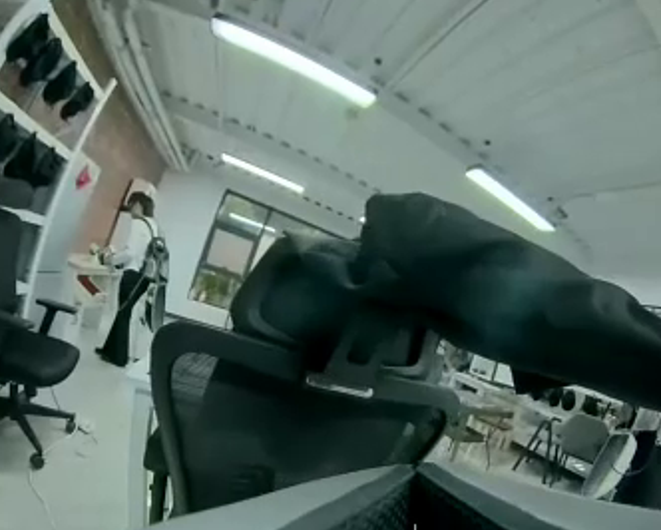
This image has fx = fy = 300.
**Which is the far one, point (275, 148) or point (243, 190)?**
point (243, 190)

**Can you see the chair?**
yes

